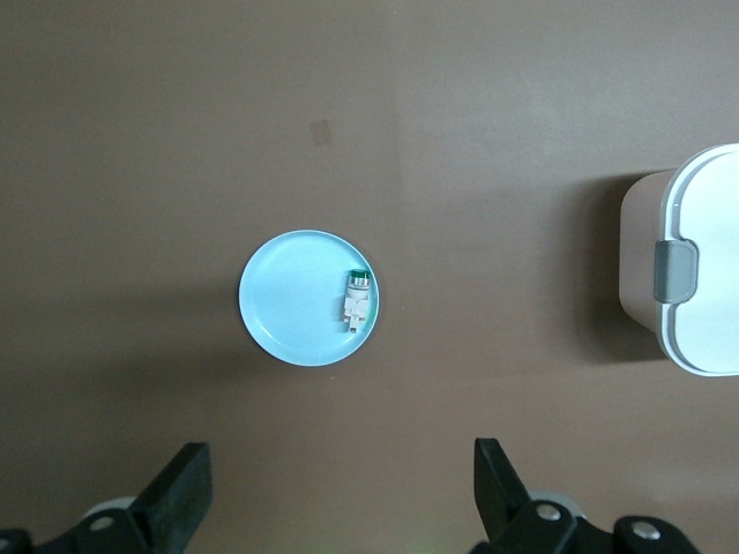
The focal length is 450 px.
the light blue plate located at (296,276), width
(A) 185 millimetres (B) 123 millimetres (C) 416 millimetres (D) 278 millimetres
A
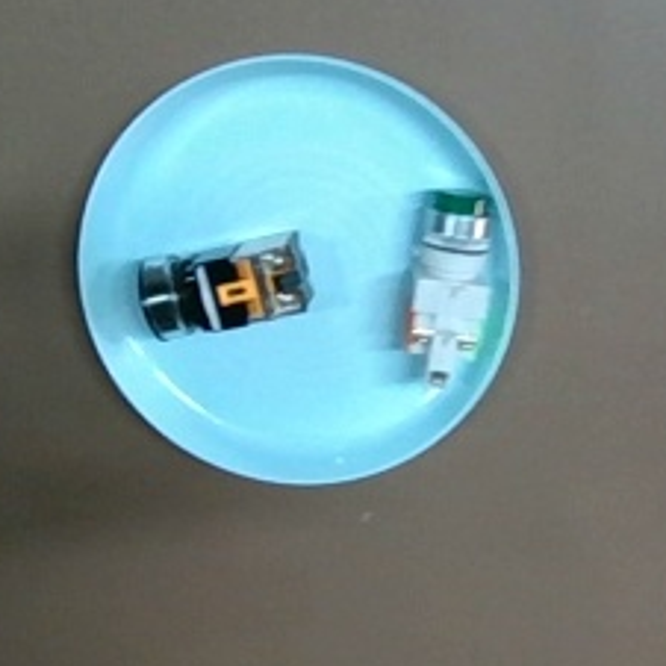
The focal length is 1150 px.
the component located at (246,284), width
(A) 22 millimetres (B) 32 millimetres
B
